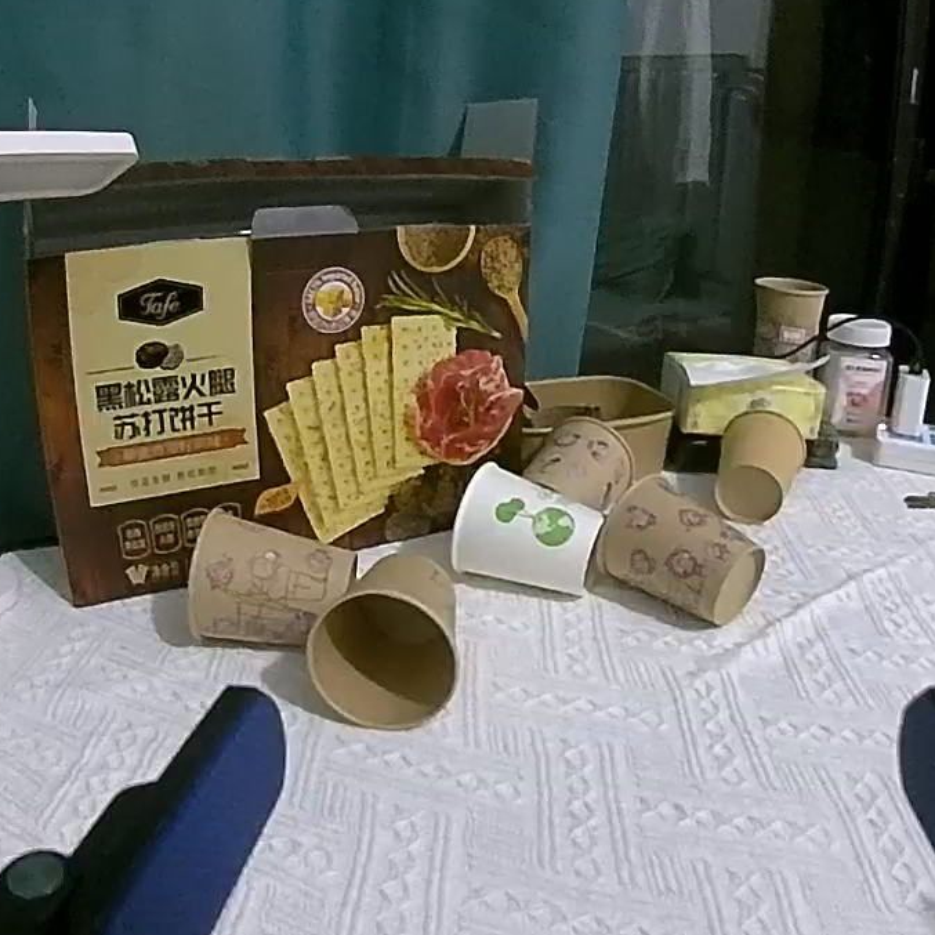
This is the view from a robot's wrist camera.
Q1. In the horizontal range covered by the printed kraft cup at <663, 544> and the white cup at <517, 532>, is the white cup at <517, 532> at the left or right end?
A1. left

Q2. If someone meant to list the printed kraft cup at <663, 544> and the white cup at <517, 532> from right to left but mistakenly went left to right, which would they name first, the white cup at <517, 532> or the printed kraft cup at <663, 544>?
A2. the white cup

